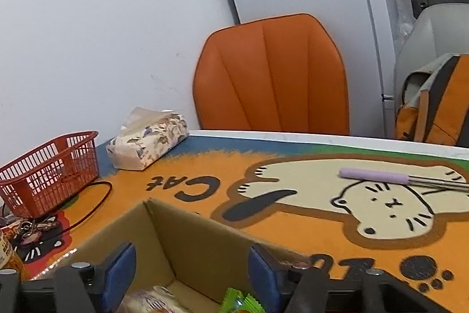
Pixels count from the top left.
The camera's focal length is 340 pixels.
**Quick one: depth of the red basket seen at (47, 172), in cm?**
54 centimetres

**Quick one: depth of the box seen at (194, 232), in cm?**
25 centimetres

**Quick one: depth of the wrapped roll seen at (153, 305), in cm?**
24 centimetres

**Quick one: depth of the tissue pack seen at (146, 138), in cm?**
61 centimetres

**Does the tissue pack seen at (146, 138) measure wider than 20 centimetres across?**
no

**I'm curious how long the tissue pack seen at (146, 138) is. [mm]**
153 millimetres

